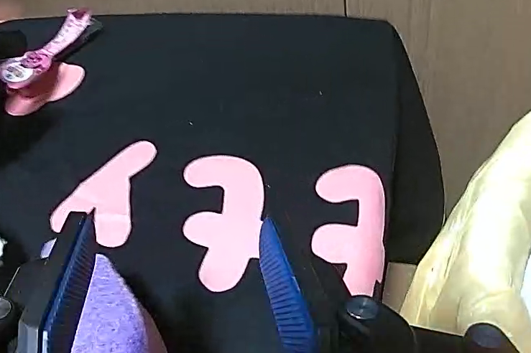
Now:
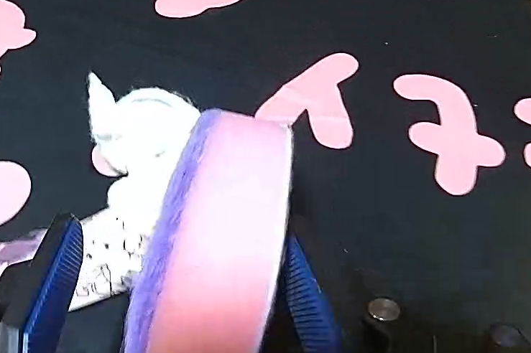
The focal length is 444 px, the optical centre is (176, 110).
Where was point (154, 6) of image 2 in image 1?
[4, 105]
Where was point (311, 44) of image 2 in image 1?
[119, 134]
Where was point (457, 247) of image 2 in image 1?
[206, 347]
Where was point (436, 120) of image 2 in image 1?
[218, 209]
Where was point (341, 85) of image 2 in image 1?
[133, 177]
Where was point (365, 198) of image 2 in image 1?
hidden
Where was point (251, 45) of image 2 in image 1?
[68, 141]
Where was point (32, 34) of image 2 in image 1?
out of view
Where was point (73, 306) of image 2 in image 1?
out of view
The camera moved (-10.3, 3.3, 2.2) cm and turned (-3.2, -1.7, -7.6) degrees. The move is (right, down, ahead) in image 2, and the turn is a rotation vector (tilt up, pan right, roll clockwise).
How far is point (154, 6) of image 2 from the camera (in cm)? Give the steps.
Match in image 1: (4, 105)
Lens distortion: too large to triangulate
Depth ≈ 30.3 cm
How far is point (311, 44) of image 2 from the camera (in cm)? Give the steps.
Match in image 1: (119, 134)
Lens distortion: too large to triangulate
Depth ≈ 24.1 cm
